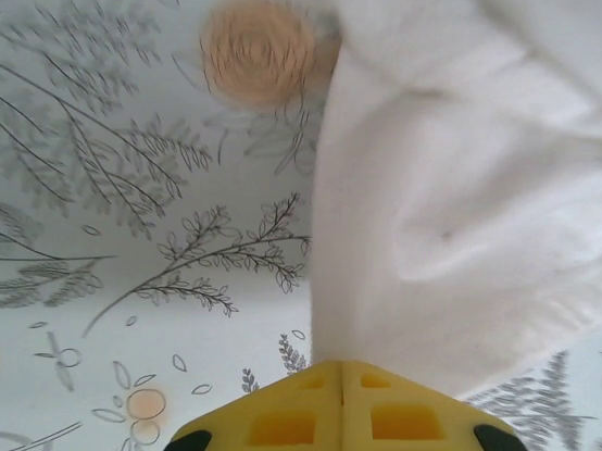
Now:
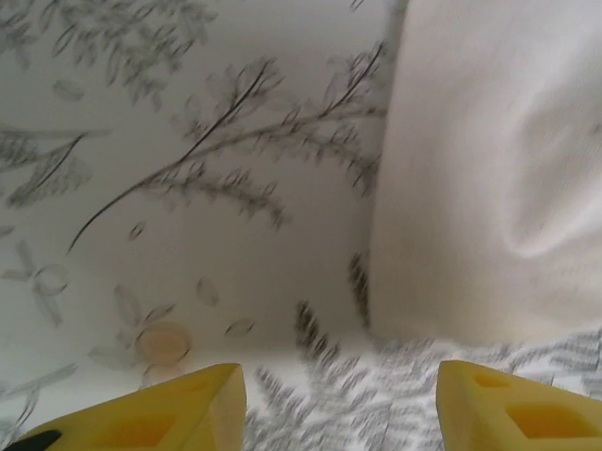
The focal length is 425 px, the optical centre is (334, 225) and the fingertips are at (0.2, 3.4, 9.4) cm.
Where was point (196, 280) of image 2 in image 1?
[171, 356]
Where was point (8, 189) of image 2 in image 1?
[45, 295]
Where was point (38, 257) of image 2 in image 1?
[62, 341]
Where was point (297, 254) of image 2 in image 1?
[242, 334]
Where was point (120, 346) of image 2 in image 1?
[114, 405]
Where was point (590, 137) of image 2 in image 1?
[443, 240]
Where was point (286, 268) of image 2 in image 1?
[235, 345]
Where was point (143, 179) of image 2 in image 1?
[138, 286]
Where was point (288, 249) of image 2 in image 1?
[236, 330]
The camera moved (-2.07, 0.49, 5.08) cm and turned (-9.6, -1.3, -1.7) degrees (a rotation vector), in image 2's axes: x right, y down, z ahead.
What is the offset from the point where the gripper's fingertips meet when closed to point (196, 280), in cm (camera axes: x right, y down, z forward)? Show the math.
Same point in image 1: (171, 356)
Lens distortion: small, but the parallax is too slight for a reliable depth
Depth ≈ 10.3 cm
Right of the camera = (x - centre x) * depth / focal length = (196 - 334) * 10.3 / 425 = -3.3 cm
Down from the camera = (y - centre y) * depth / focal length = (280 - 225) * 10.3 / 425 = 1.3 cm
Offset = (right, down, depth) - fingertips = (-3.3, 1.3, 10.3) - (0.2, 3.4, 9.4) = (-3.5, -2.1, 0.9) cm
Between the fingers? no
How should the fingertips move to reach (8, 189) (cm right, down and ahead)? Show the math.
Same point in image 1: (45, 295)
Lens distortion: small
Without the rotation = (45, 295) rotated by (9.6, 1.3, 1.7) degrees = (61, 214)
Parallax in x = 61 - 8 = 53 px
Pixels from centre = 61 - 334 = -273 px
Depth = (focal length * move right - pixels from centre * move ahead) / parallax = (425 * (-2.07) - (-273) * 5.08) / 53 = (-879.75 - (-1386.84)) / 53 = 507.09 / 53 = 9.6 cm
Right of the camera = (x - centre x) * depth / focal length = (8 - 334) * 9.6 / 425 = -7.4 cm
Down from the camera = (y - centre y) * depth / focal length = (189 - 225) * 9.6 / 425 = -0.8 cm
Offset = (right, down, depth) - fingertips = (-7.4, -0.8, 9.6) - (0.2, 3.4, 9.4) = (-7.6, -4.2, 0.2) cm
Between the fingers? no
